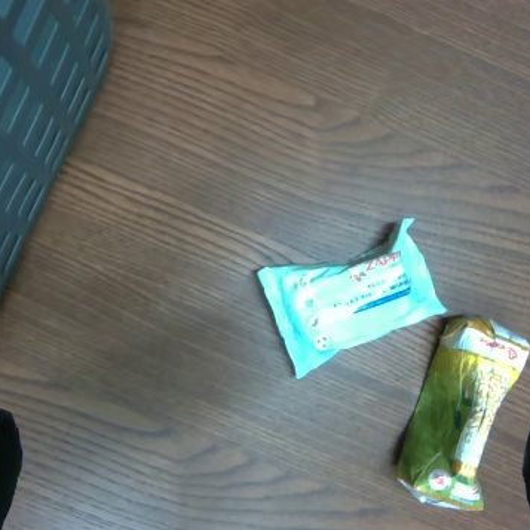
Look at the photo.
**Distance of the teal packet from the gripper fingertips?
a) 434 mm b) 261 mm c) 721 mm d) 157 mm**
b

